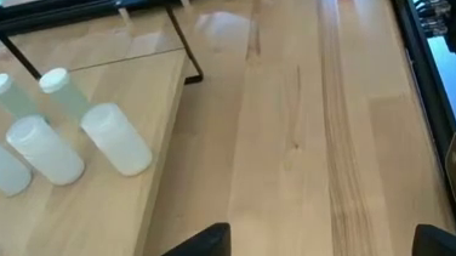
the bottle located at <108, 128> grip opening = 3.2 cm
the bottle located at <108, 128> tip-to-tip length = 6.5 cm
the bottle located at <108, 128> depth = 31.7 cm
